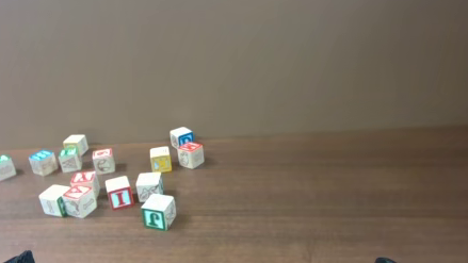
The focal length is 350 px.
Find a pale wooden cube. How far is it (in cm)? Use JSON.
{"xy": [79, 196], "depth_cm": 44.3}
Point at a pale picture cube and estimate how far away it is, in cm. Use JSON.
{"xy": [52, 195], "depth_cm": 44.5}
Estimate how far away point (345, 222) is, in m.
0.39
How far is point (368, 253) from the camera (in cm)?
34.6
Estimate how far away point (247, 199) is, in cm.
45.0
